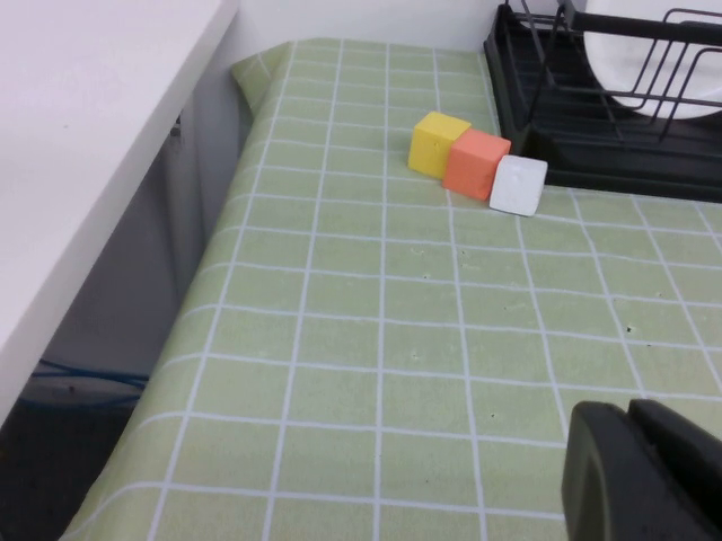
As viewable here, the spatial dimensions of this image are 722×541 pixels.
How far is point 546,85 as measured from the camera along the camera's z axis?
2.052 ft

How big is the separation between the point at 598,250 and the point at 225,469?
0.292 metres

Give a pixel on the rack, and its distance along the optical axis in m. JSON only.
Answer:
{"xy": [564, 124], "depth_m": 0.577}

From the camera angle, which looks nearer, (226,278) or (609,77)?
(226,278)

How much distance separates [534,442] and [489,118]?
1.180 ft

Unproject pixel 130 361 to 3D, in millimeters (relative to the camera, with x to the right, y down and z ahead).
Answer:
(-337, 122, 1021)

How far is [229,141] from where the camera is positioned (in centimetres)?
81.7

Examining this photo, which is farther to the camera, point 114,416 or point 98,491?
point 114,416

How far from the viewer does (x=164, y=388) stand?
1.152 feet

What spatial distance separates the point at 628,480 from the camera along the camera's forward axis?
8.5 cm

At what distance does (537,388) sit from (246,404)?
0.155m

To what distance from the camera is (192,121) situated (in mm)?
782

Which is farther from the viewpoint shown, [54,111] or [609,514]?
[54,111]

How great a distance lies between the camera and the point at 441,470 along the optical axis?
0.323 m

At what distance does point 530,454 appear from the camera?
33.4 centimetres

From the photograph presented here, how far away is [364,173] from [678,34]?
0.796 feet

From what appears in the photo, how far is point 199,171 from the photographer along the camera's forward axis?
835 millimetres

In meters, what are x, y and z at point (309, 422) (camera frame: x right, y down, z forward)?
(-0.023, 0.071, 0.340)
